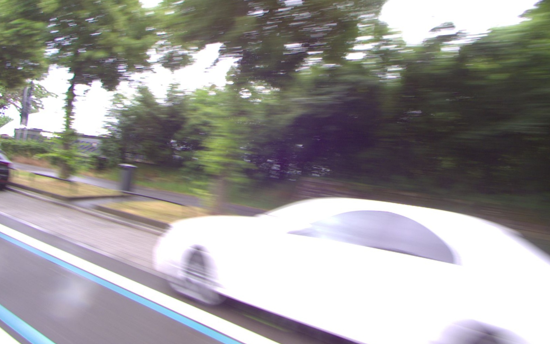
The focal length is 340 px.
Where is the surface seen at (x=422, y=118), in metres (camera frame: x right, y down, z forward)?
(4.77, -1.67, 11.15)

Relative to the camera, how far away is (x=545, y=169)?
1102cm

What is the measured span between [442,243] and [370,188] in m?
9.49

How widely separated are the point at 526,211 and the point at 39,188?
15357mm

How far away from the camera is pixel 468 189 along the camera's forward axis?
1096 centimetres

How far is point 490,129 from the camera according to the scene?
1023cm

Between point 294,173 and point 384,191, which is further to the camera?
point 294,173

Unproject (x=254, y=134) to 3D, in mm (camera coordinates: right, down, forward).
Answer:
(-1097, -1864, 17961)

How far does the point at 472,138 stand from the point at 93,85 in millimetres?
13875

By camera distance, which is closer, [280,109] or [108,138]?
[280,109]

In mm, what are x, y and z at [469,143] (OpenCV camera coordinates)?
(6076, -840, 10790)

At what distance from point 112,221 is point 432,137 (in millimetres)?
10871

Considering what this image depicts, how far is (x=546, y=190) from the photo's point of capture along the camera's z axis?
10388 millimetres

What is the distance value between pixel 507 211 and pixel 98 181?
17232 mm

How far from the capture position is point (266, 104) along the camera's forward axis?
15253mm

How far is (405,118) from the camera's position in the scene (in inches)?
504

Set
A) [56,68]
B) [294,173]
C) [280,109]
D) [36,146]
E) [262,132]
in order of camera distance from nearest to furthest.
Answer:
[56,68]
[280,109]
[262,132]
[294,173]
[36,146]

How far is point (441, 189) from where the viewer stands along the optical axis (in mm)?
11655

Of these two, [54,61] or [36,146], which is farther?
[36,146]

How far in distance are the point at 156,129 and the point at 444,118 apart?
14600mm

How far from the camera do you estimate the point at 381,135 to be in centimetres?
1238

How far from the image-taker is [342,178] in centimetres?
1347

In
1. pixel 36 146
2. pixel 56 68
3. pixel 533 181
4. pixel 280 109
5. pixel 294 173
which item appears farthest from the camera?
pixel 36 146
